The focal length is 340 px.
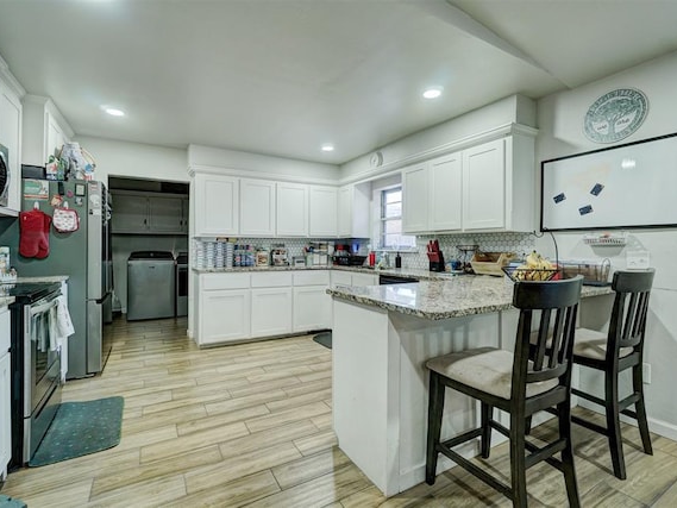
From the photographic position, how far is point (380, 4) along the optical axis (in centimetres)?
177

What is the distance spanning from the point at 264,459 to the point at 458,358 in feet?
3.91

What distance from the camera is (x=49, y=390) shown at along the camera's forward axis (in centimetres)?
207

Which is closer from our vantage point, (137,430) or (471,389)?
(471,389)

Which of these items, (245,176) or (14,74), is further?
(245,176)

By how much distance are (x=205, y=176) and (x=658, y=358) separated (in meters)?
4.41

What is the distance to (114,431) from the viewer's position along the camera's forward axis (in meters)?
2.11

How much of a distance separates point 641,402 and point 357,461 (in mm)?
1640

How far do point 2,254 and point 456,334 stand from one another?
321cm

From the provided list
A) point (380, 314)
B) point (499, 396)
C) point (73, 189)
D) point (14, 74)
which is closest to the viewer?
point (499, 396)

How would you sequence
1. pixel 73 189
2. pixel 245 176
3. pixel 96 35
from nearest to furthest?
1. pixel 96 35
2. pixel 73 189
3. pixel 245 176

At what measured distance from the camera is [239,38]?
6.74ft

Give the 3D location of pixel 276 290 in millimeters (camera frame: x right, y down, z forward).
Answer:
(-794, 472, 4312)

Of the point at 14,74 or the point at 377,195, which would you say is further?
the point at 377,195

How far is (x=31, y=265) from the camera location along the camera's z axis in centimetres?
276

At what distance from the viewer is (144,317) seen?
17.8 ft

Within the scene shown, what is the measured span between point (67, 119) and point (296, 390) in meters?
3.44

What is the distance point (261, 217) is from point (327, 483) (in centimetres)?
334

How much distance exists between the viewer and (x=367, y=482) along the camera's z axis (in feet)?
5.53

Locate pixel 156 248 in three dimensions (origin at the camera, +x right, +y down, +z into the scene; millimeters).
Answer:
(-3411, -109, 6260)

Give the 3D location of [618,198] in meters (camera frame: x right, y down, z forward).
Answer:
(1.95, -0.39, 2.43)

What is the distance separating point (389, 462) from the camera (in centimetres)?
160

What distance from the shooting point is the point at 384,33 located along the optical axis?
2.02m
